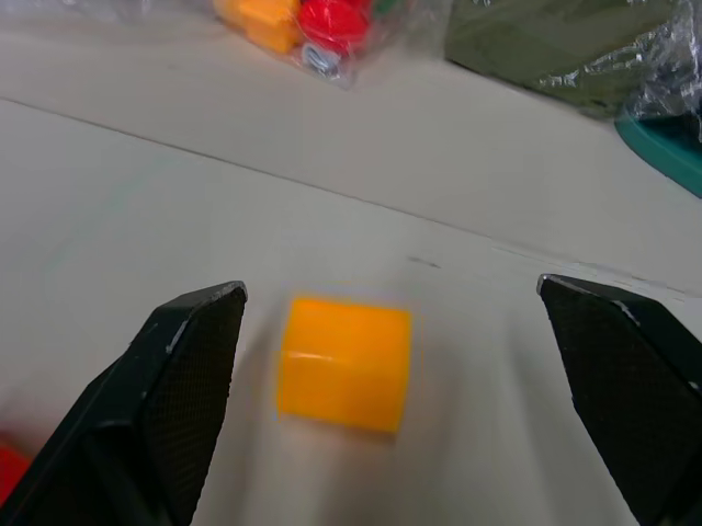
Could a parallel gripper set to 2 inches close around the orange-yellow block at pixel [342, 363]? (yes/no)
Yes.
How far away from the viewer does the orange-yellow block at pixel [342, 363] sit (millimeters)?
99
